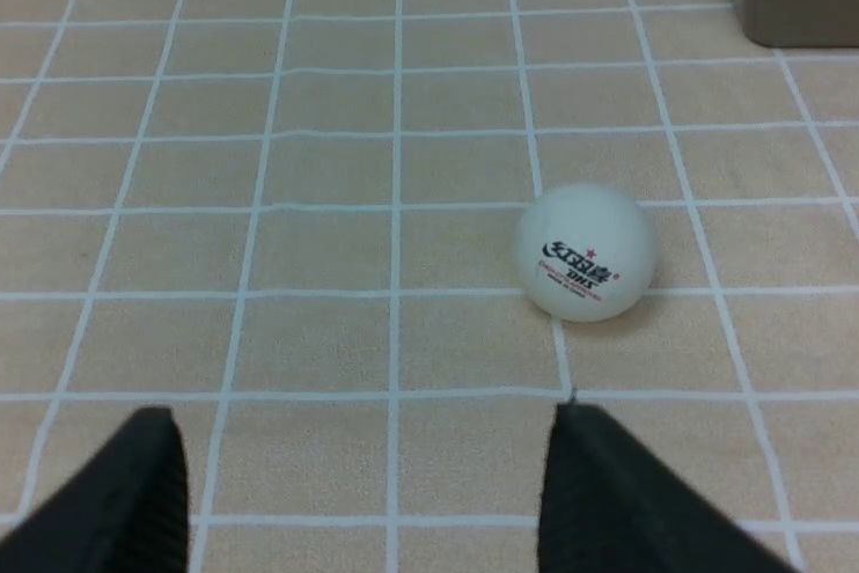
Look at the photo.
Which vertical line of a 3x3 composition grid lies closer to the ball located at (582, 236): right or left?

right

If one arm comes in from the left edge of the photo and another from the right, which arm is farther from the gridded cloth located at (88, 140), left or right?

right

